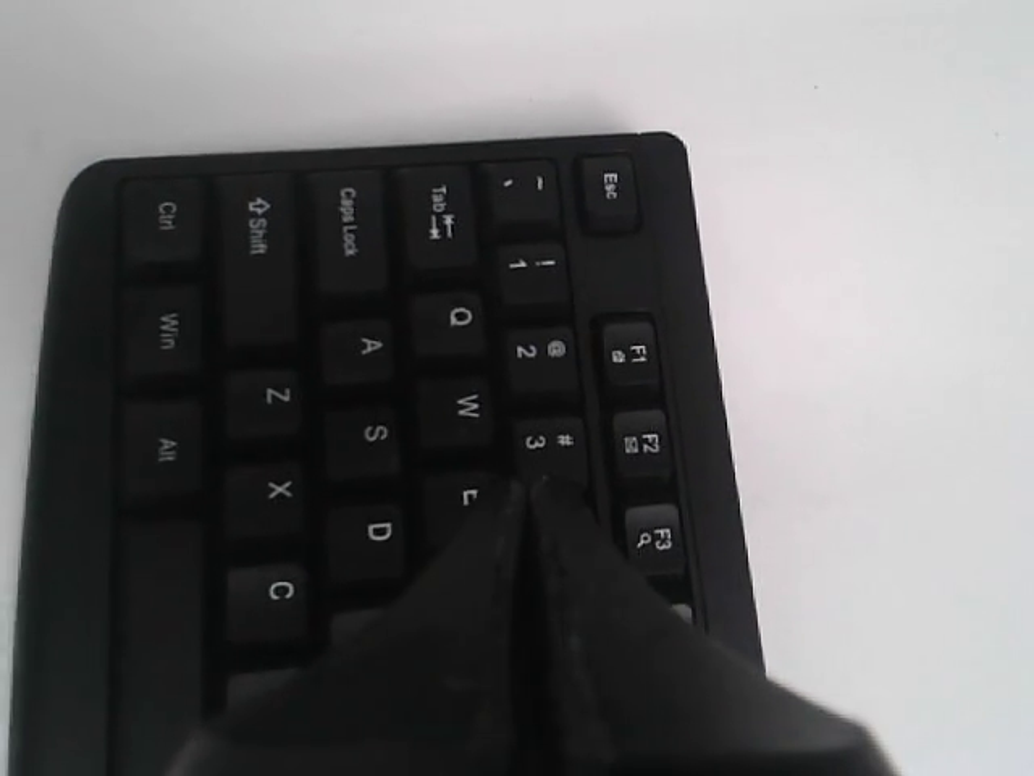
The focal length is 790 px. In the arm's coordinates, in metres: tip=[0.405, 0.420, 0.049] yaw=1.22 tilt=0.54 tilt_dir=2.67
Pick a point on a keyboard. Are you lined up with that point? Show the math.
Keyboard: at (194, 354)
Spot straight below the gripper: (499, 555)
Gap right in the picture ≈ -0.063 m
Gap up in the picture ≈ 0.040 m
Picture right, in the arm's axes = (cos(yaw), sin(yaw)) = (cos(1.22), sin(1.22)) = (0.344, 0.939)
Picture up, in the arm's axes = (-sin(yaw), cos(yaw)) = (-0.939, 0.344)
Move = gap right × picture right + gap up × picture up = -0.063 × (0.344, 0.939) + 0.040 × (-0.939, 0.344) = (-0.059, -0.045) m
New position = tip + move = (0.405, 0.420) + (-0.059, -0.045) = (0.346, 0.375) m
Length of the move = √((-0.059)² + (-0.045)²) = 0.074 m
Lined up (within 0.02 m)? 0.074 ≥ 0.02, so no
